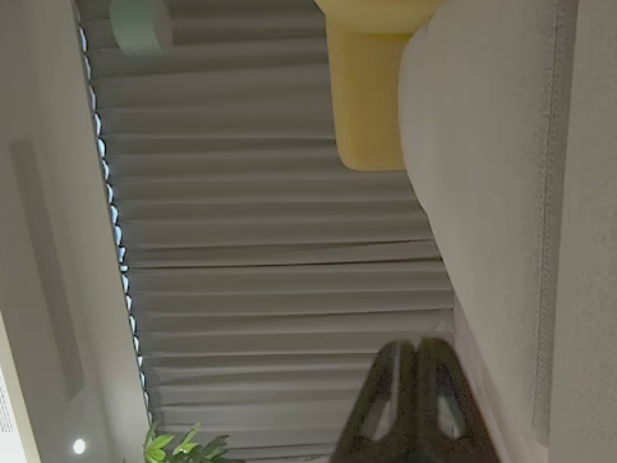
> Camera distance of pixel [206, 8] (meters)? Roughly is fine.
3.7 meters
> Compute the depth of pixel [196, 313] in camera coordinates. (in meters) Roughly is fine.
4.1 meters
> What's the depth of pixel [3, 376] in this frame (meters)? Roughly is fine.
3.2 meters
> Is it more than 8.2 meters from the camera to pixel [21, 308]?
no
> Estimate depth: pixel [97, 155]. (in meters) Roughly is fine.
3.9 meters
